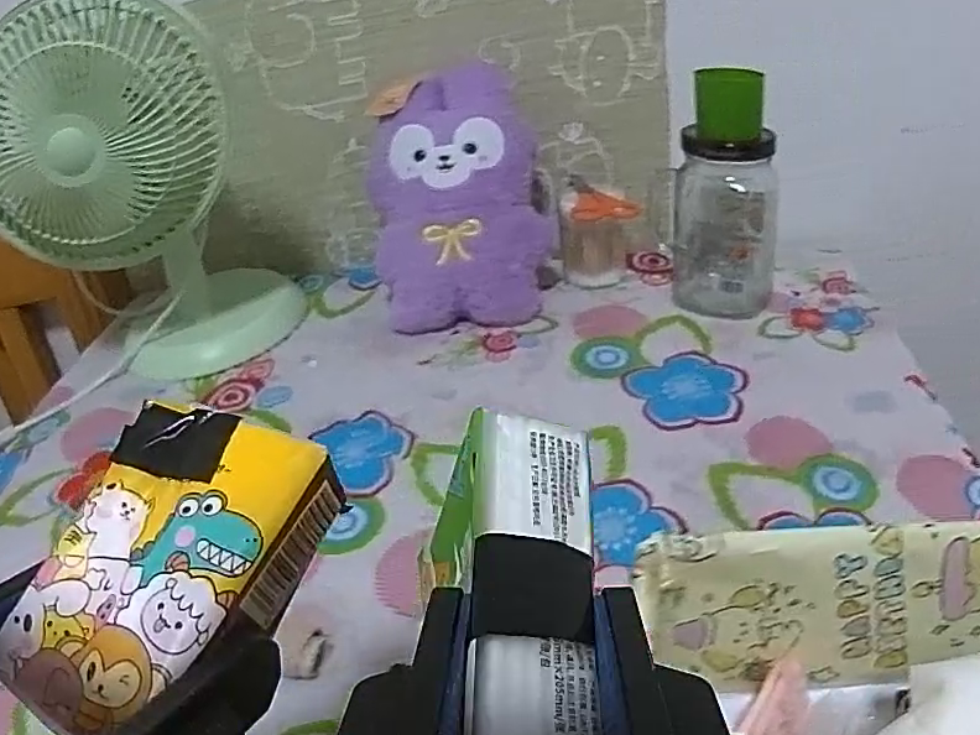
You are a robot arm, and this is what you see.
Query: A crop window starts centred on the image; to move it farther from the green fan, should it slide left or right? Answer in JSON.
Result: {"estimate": "right"}
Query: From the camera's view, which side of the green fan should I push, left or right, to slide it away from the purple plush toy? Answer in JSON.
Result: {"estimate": "right"}
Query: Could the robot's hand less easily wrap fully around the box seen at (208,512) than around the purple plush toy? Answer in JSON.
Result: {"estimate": "no"}
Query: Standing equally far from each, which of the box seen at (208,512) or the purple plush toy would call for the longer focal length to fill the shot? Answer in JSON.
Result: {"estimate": "the box"}
